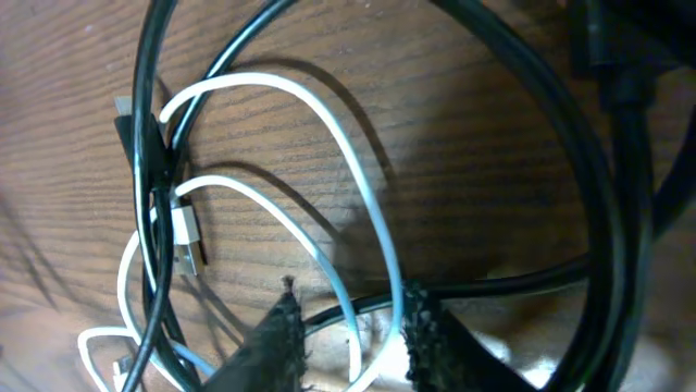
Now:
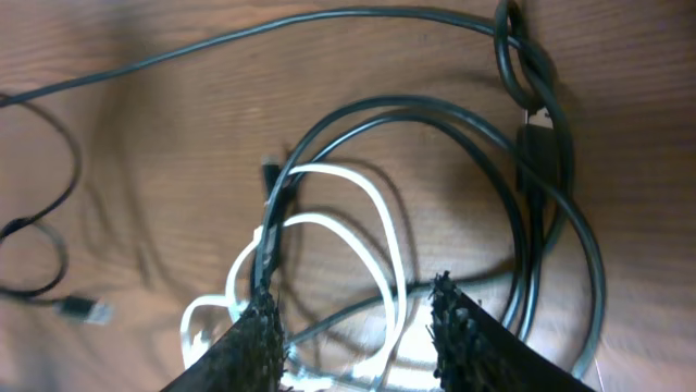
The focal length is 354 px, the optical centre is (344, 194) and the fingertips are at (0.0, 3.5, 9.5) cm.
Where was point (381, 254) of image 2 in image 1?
[330, 233]
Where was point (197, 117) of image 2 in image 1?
[22, 60]
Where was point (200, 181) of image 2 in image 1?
[57, 155]
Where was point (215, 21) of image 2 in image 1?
out of view
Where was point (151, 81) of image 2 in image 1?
out of view
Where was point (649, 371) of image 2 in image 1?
out of view
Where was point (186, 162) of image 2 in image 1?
[33, 132]
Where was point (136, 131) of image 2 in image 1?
out of view
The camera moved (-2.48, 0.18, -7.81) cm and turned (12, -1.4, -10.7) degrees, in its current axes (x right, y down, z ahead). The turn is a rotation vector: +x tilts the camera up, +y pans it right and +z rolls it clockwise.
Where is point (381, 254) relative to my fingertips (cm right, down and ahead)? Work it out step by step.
In image 1: (330, 233)
Lens distortion: small
With the camera's turn undone = (330, 233) rotated by (-12, 1.4, 10.7) degrees = (324, 308)
Shift in x = 324 - 381 = -57 px
Pixels from centre = 324 - 344 = -20 px
Depth = (focal length * move right - pixels from centre * move ahead) / shift = (354 * (-2.48) - (-20) * (-7.81)) / (-57) = (-877.92 - 156.2) / (-57) = -1034.12 / (-57) = 18.1 cm
Right of the camera = (x - centre x) * depth / focal length = (381 - 344) * 18.1 / 354 = 1.9 cm
Down from the camera = (y - centre y) * depth / focal length = (254 - 194) * 18.1 / 354 = 3.1 cm
Offset = (right, down, depth) - fingertips = (1.9, 3.1, 18.1) - (0.0, 3.5, 9.5) = (1.9, -0.4, 8.6) cm
Between the fingers? no
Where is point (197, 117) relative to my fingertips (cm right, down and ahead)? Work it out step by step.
In image 1: (22, 60)
Lens distortion: small
With the camera's turn undone = (22, 60) rotated by (-12, 1.4, 10.7) degrees = (79, 91)
Shift in x = 79 - 197 = -118 px
Pixels from centre = 79 - 344 = -265 px
Depth = (focal length * move right - pixels from centre * move ahead) / shift = (354 * (-2.48) - (-265) * (-7.81)) / (-118) = (-877.92 - 2069.65) / (-118) = -2947.57 / (-118) = 25.0 cm
Right of the camera = (x - centre x) * depth / focal length = (197 - 344) * 25.0 / 354 = -10.4 cm
Down from the camera = (y - centre y) * depth / focal length = (117 - 194) * 25.0 / 354 = -5.4 cm
Offset = (right, down, depth) - fingertips = (-10.4, -5.4, 25.0) - (0.0, 3.5, 9.5) = (-10.4, -8.9, 15.5) cm
Between the fingers? no
